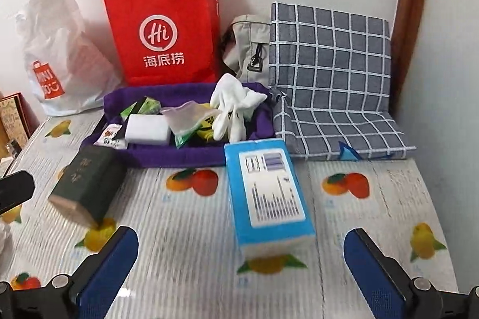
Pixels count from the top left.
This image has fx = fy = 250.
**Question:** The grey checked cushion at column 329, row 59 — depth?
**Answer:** 0.441 meters.

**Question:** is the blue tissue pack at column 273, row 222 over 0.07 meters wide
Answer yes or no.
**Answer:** Yes.

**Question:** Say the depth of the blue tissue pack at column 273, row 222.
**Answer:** 0.274 meters.

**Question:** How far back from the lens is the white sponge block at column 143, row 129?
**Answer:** 0.416 meters.

